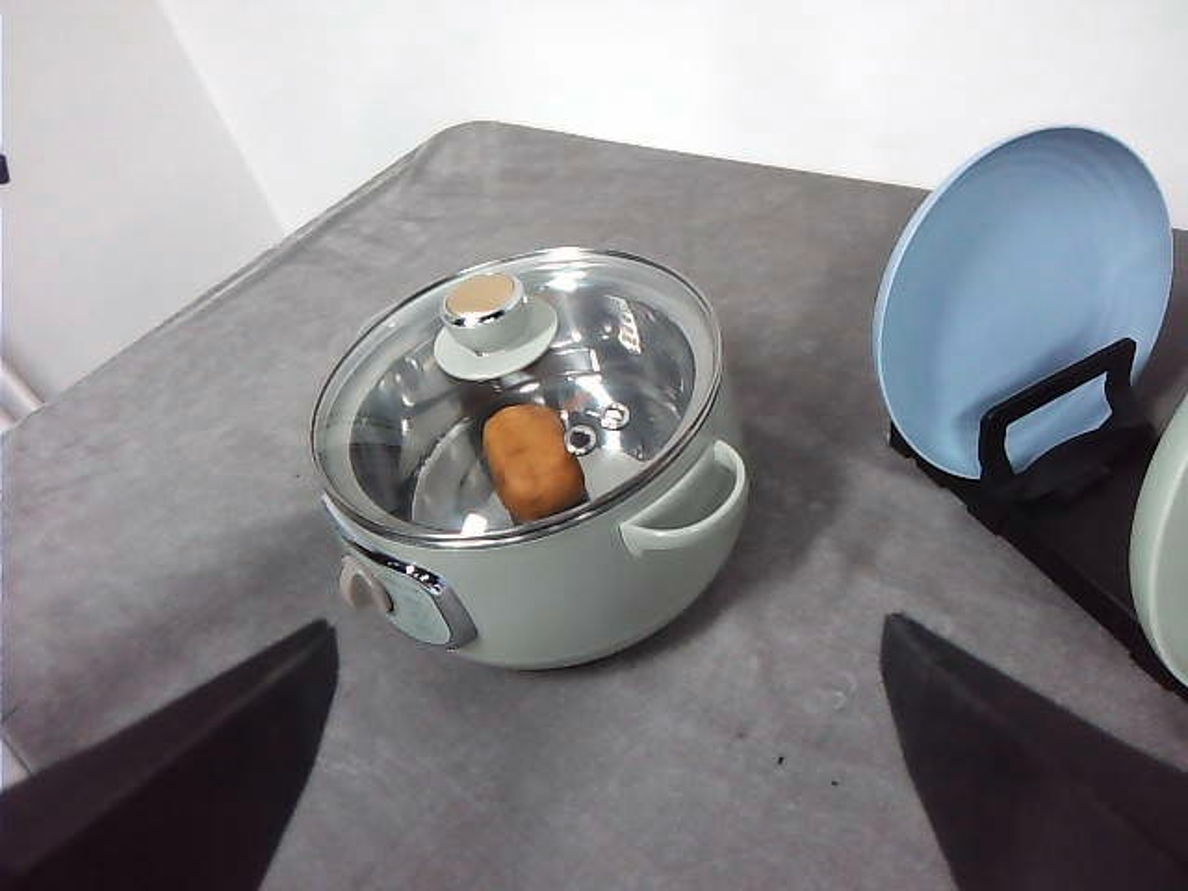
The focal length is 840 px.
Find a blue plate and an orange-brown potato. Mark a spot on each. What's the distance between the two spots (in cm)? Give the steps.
Blue plate: pixel (1031, 286), depth ≈ 49.5 cm
Orange-brown potato: pixel (533, 463), depth ≈ 48.4 cm
Difference in the image plane ≈ 30.9 cm
Depth difference = 49.5 - 48.4 = 1.1 cm
Straight-line distance = sqrt(difference in the image plane^2 + depth difference^2) = sqrt(30.9^2 + 1.1^2) = 30.9 cm
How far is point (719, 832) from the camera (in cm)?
41.1
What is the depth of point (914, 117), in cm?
73.2
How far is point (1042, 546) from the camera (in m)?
0.468
